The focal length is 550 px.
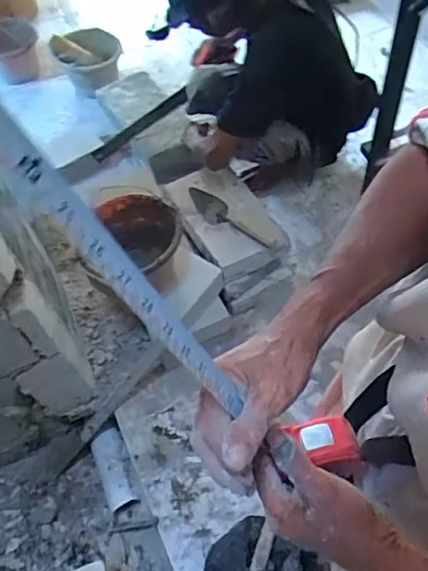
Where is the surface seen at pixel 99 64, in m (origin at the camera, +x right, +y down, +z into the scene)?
(-0.430, -0.836, 2.101)

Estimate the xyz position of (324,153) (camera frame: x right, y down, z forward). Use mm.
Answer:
(351, -420, 1733)

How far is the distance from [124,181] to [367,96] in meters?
0.84

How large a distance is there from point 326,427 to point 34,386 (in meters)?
1.02

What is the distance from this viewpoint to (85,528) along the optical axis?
1.45 m

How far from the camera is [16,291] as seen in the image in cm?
105.5

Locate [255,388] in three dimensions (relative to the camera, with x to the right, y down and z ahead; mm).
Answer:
(30, 72, 388)

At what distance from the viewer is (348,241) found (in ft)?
1.47

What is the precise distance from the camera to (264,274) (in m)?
1.51

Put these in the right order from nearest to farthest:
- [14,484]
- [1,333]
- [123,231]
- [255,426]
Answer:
[255,426] < [1,333] < [123,231] < [14,484]

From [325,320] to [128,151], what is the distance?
1.53 m

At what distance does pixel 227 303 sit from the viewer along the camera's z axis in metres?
1.50

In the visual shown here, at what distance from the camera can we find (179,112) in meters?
1.74

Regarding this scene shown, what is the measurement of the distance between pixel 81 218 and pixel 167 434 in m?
1.25

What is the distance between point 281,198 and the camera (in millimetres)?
1712

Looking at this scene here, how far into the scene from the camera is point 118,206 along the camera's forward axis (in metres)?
1.36

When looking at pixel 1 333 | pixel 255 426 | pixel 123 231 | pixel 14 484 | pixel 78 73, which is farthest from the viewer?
pixel 78 73

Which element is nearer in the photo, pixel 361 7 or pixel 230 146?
pixel 230 146

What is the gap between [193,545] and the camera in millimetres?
1277

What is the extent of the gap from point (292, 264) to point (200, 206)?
13.97 inches

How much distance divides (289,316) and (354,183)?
150.3 centimetres

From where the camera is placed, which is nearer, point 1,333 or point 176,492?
point 1,333

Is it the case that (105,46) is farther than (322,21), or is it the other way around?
(105,46)
